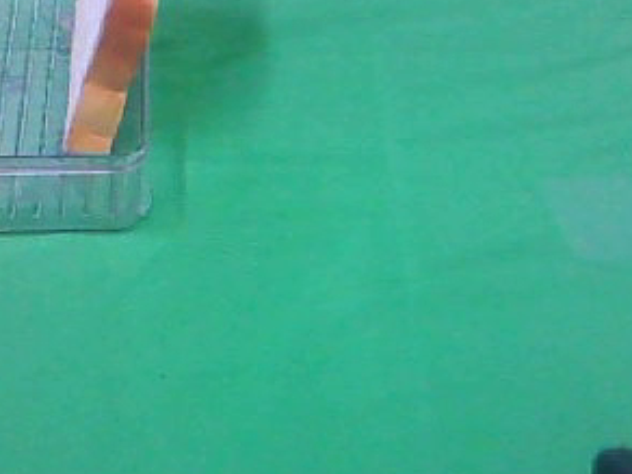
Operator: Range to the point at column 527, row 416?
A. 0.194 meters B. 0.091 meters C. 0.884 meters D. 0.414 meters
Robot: D. 0.414 meters
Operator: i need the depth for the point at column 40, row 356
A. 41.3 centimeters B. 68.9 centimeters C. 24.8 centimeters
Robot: A. 41.3 centimeters
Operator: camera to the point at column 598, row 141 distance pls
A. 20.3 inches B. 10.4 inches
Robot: A. 20.3 inches
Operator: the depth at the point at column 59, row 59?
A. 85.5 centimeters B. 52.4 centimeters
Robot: B. 52.4 centimeters
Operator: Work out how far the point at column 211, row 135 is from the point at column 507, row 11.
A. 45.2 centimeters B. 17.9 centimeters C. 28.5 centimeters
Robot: B. 17.9 centimeters
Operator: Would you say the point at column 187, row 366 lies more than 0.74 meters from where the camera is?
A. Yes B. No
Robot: B. No
